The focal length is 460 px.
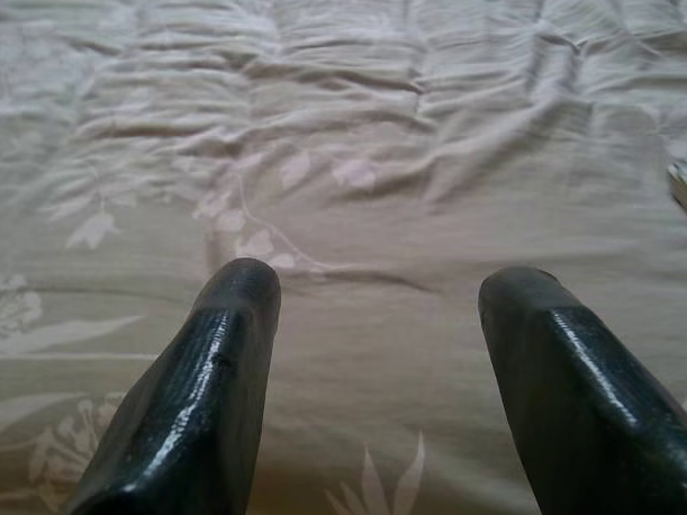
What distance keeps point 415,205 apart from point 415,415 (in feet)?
0.459

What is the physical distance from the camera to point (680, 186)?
1.018ft

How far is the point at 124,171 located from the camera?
1.079 ft

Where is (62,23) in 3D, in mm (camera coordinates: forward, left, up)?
(455, 283, 236)

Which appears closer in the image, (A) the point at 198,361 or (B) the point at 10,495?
(A) the point at 198,361

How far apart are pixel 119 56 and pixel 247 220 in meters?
0.252

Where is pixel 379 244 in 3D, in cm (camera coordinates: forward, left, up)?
(28.4, -2.2, 0.8)

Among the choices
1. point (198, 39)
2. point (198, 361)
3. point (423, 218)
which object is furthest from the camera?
point (198, 39)

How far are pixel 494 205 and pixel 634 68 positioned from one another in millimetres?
232

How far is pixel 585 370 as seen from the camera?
6.3cm

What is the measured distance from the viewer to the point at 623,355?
0.209 ft

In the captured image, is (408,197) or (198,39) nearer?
(408,197)

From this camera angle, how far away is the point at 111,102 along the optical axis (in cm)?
38.0

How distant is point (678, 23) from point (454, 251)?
398mm

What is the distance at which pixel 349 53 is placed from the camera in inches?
16.64

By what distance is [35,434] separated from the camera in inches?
8.90

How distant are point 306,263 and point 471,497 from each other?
153 millimetres

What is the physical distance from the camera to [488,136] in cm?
34.4

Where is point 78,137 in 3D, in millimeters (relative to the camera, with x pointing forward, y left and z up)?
(353, 208, 94)

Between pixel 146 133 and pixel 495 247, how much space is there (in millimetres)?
276

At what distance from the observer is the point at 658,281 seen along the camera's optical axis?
0.263m

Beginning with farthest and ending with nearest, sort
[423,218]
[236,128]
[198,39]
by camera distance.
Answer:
[198,39] > [236,128] > [423,218]

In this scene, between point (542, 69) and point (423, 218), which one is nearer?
point (423, 218)
